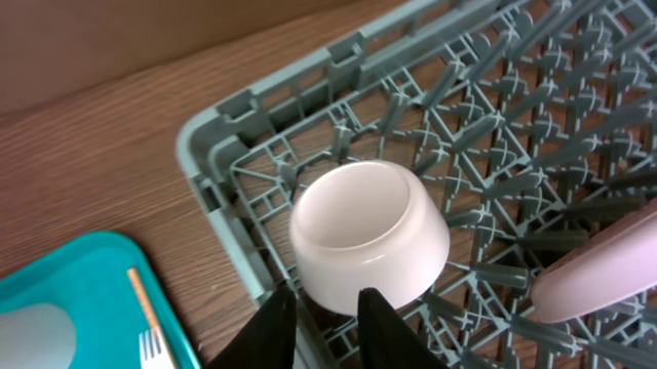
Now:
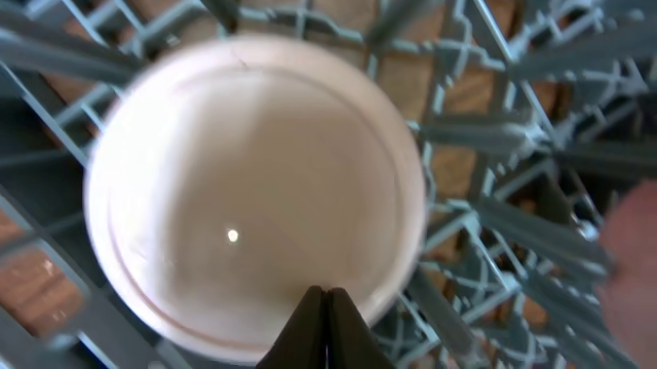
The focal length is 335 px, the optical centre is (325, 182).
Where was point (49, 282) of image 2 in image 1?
[212, 297]
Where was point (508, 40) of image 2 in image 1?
[485, 178]
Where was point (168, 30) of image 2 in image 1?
[307, 164]
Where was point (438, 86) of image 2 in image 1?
[447, 199]
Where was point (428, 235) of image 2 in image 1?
[445, 285]
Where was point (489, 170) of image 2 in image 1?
[480, 248]
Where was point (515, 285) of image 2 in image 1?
[505, 325]
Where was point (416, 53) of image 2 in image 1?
[434, 182]
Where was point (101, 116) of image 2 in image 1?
[268, 202]
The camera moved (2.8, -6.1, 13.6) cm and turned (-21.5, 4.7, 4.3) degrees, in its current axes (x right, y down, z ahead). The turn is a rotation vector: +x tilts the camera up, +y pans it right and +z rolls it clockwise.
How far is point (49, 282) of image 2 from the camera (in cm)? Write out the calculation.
Match in image 1: (212, 297)
Lens distortion: small
Without the rotation = (212, 297) rotated by (21.5, -4.7, -4.3) degrees = (192, 177)
Shift in x = 192 - 49 = 143 px
Pixels from centre = 192 - 325 = -133 px
Depth = (focal length * move right - pixels from centre * move ahead) / shift = (335 * 2.8 - (-133) * 13.6) / 143 = (938 - (-1808.8)) / 143 = 2746.8 / 143 = 19.2 cm
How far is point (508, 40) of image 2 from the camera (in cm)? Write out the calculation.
Match in image 1: (485, 178)
Lens distortion: small
Without the rotation = (485, 178) rotated by (21.5, -4.7, -4.3) degrees = (458, 36)
Shift in x = 458 - 508 = -50 px
Pixels from centre = 458 - 325 = 133 px
Depth = (focal length * move right - pixels from centre * move ahead) / shift = (335 * 2.8 - 133 * 13.6) / (-50) = (938 - 1808.8) / (-50) = -870.8 / (-50) = 17.4 cm
